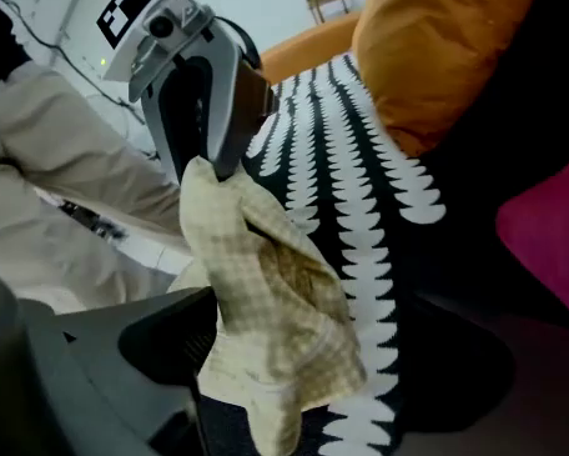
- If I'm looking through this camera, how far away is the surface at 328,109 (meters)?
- 0.339 m from the camera.
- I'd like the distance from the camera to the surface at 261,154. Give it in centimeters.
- 37.6 cm.
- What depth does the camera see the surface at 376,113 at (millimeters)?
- Approximately 260 mm.
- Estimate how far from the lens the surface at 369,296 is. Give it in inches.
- Roughly 6.0 in from the viewpoint.
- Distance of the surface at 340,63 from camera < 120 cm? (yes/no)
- yes
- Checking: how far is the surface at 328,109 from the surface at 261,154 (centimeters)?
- 17.2 cm
